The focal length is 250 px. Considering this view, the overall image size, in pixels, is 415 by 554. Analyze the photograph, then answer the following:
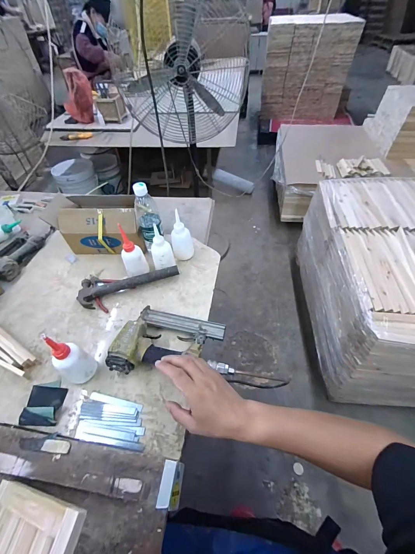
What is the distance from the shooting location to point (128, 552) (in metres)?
0.377

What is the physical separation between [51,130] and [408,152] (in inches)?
86.01

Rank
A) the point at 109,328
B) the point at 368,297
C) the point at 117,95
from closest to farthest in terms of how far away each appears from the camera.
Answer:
the point at 109,328 < the point at 368,297 < the point at 117,95

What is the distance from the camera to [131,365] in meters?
0.533

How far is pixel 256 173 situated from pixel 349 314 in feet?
5.862

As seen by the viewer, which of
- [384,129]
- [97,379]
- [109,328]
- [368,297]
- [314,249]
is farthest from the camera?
[384,129]

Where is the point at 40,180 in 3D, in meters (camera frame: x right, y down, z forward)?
(-1.397, -0.810, 2.115)

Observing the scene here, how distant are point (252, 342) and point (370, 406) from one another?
0.574 m

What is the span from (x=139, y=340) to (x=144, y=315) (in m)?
0.079

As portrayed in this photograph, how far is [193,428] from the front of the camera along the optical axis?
0.395 m

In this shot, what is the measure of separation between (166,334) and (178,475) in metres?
0.276

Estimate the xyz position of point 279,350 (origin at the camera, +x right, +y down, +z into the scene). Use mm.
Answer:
(362, 368, 1266)

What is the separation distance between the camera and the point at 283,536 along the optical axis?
18.01 inches

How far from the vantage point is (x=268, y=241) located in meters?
1.793

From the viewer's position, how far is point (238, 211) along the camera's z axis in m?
2.043

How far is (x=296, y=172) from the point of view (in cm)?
158.1

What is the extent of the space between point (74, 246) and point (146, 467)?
607 millimetres

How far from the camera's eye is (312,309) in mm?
1216

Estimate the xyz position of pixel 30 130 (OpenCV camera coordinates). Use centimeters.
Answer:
(-142.8, -118.3, 203.9)

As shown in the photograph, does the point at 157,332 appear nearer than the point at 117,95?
Yes

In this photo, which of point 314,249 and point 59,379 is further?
point 314,249

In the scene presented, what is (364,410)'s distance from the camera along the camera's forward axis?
110.9cm
